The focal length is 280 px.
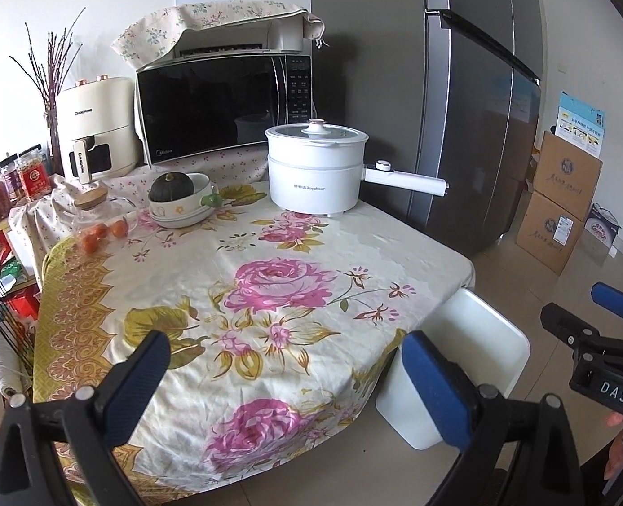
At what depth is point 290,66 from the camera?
59.3cm

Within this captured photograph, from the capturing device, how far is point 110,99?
48.3 centimetres

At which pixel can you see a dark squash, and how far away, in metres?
(171, 187), 0.520 metres

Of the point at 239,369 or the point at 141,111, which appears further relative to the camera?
the point at 141,111

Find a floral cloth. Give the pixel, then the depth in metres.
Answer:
(253, 288), 0.420 metres

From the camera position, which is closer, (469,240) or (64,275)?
(64,275)

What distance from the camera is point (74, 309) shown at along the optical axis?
1.108ft

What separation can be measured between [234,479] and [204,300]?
0.934ft

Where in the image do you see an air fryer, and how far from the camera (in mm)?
(95, 126), 488 mm

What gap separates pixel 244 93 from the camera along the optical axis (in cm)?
59.1

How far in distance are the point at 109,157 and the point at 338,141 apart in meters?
0.585

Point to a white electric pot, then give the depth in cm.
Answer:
(315,175), 54.6 cm

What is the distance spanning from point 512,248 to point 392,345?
1188 millimetres

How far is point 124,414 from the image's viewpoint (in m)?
0.061

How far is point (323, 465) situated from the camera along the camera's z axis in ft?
1.438

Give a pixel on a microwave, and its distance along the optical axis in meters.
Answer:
(221, 108), 0.585 meters

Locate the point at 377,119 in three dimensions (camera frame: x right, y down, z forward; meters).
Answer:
(0.197, -0.385, 0.721)

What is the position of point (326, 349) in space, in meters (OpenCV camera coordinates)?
(0.020, 0.120, 0.329)

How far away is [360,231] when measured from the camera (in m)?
0.575

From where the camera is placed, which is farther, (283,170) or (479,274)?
(479,274)

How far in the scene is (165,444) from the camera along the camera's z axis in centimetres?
21.1

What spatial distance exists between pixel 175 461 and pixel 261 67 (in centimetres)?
78.2
